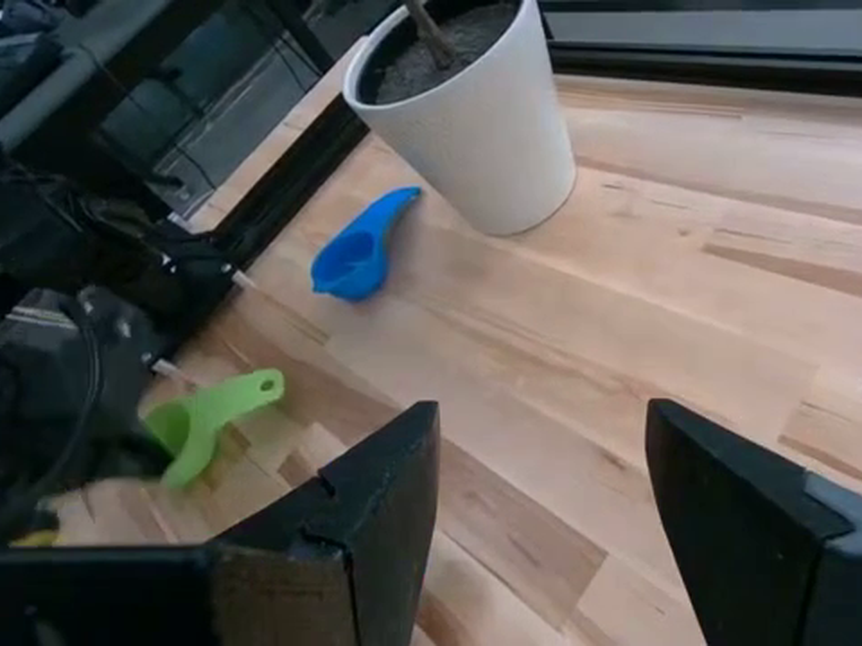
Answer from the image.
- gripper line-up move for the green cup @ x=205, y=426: Left by 22 cm, down by 17 cm.
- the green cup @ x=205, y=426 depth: 43 cm.
